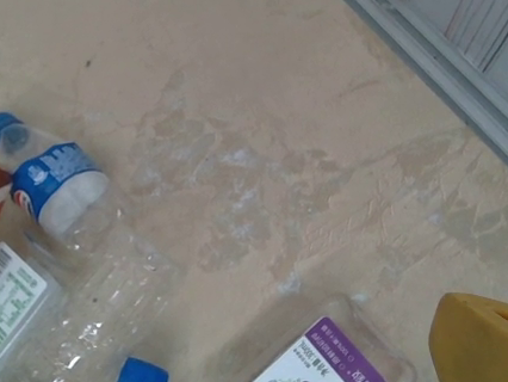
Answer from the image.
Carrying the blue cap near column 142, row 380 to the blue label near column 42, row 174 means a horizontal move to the left in the frame.
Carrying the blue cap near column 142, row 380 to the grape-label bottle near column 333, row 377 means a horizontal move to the right in the frame.
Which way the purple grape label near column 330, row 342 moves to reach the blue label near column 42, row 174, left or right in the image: left.
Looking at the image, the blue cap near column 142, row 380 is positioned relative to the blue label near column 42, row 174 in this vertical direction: down.
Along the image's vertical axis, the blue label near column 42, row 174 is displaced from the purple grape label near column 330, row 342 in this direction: up.
